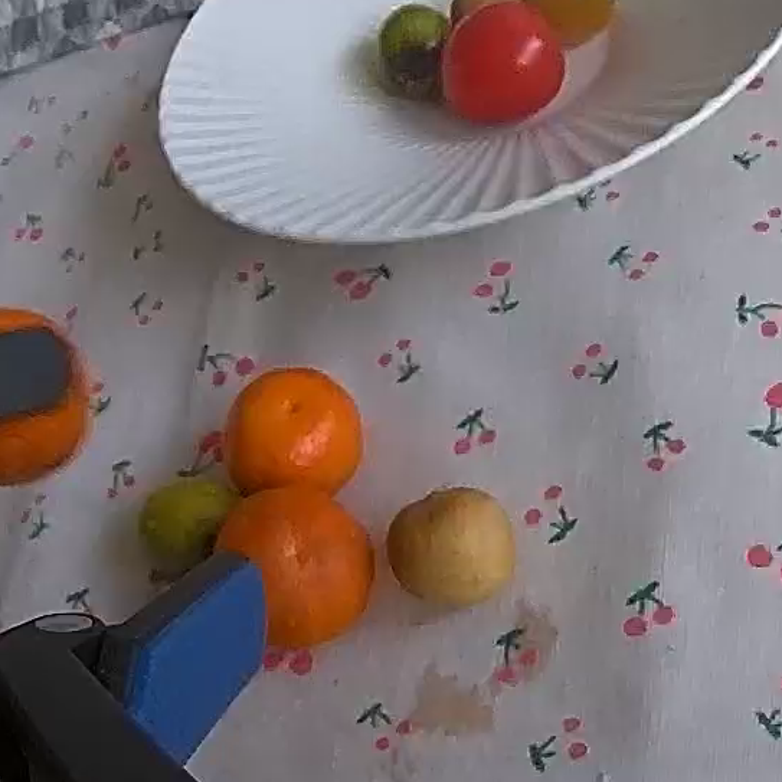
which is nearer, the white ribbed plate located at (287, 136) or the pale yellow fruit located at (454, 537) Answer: the pale yellow fruit
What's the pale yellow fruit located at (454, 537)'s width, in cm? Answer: 2.8 cm
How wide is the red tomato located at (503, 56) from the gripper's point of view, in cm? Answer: 3.7 cm
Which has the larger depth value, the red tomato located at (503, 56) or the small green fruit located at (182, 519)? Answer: the red tomato
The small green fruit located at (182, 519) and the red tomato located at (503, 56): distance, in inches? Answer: 6.3 in
